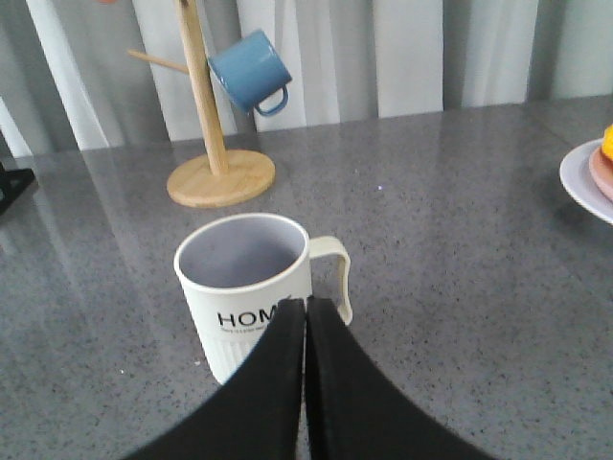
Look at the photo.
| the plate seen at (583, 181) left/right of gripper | Right. |
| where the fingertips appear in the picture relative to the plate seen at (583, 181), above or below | Below. |
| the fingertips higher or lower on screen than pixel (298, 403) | Higher. |
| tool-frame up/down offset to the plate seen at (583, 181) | Down: 1.9 inches. |
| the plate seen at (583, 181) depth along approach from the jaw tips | 12.3 inches. |
